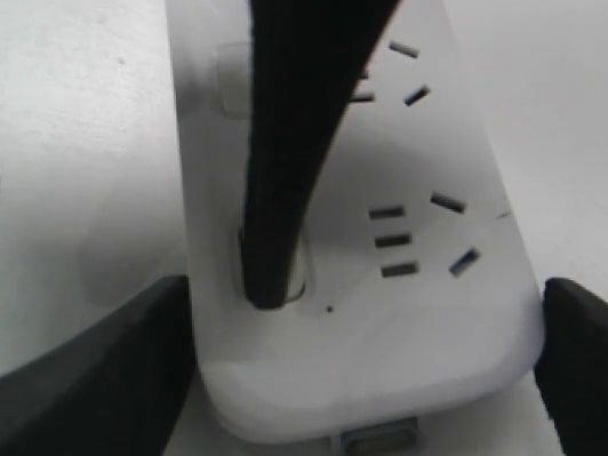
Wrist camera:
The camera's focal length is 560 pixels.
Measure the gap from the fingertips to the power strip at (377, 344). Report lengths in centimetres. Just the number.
1.5

